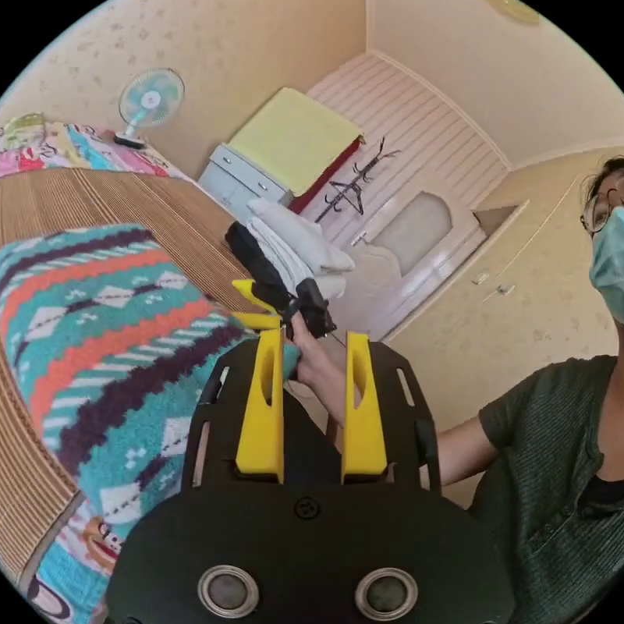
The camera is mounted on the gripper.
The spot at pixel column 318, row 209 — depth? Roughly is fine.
About 2.7 metres.

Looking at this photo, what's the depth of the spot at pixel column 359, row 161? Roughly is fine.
About 2.4 metres.

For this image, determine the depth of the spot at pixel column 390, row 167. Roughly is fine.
About 2.4 metres.

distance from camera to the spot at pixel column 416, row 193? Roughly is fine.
About 2.5 metres.

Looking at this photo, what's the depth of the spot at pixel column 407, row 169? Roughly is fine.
About 2.4 metres.

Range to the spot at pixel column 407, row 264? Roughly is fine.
About 2.8 metres.

